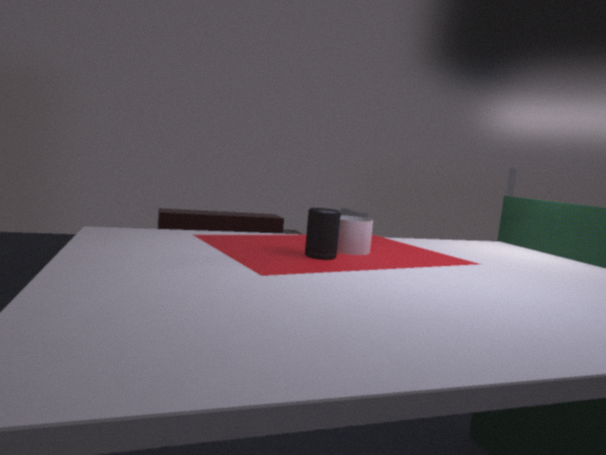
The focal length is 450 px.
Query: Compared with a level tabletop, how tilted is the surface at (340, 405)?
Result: about 89 degrees
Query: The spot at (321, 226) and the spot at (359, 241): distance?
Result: about 149 mm
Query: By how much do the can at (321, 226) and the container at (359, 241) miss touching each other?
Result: about 48 mm
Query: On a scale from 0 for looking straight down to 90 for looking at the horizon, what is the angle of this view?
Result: about 82 degrees
